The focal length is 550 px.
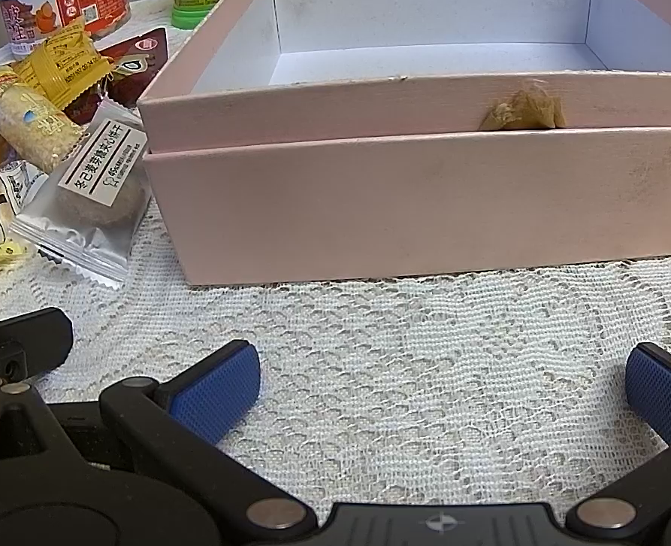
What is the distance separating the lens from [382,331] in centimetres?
16.4

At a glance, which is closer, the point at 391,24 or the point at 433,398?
the point at 433,398

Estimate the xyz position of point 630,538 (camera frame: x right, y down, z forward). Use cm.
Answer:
(3.0, 3.0, 5.0)

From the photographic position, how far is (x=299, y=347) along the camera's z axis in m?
0.16

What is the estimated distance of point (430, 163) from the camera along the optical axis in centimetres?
14.9

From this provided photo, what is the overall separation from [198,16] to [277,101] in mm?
308

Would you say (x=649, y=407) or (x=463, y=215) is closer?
(x=649, y=407)

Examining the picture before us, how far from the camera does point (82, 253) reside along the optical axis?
7.73 inches

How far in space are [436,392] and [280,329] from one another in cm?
5.2

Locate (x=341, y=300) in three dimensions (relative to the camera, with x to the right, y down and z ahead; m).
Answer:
(0.002, 0.009, 0.176)

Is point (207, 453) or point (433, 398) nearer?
point (207, 453)

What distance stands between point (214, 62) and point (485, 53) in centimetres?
17.8

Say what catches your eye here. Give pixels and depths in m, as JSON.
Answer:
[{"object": "pink box", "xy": [464, 190], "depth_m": 0.154}]

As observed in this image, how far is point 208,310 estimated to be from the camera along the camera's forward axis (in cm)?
18.0

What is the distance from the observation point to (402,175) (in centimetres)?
15.2

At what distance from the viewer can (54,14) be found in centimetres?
38.3

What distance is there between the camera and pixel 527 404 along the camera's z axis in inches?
5.49

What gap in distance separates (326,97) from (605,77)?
7.5cm
